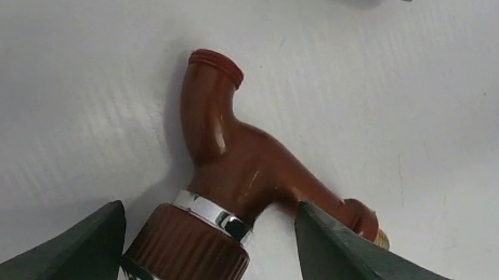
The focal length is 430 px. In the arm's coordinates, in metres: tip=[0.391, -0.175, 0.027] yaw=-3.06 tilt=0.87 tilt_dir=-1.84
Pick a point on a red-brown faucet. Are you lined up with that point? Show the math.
Red-brown faucet: pixel (185, 262)
Spot straight below the gripper: (209, 212)
Offset right in the image ≈ -0.013 m
Offset up in the image ≈ -0.012 m
Image right, in the arm's axes = (cos(yaw), sin(yaw)) = (cos(-3.06), sin(-3.06)) = (-0.997, -0.082)
Image up, in the arm's axes = (-sin(yaw), cos(yaw)) = (0.082, -0.997)
Move = offset right * image right + offset up * image up = -0.013 * (-0.997, -0.082) + (-0.012) * (0.082, -0.997) = (0.012, 0.013) m
New position = tip + move = (0.391, -0.175) + (0.012, 0.013) = (0.403, -0.162) m
Length of the move = sqrt(0.012^2 + 0.013^2) = 0.018 m
Lined up (within 0.02 m)? 0.018 < 0.02, so yes
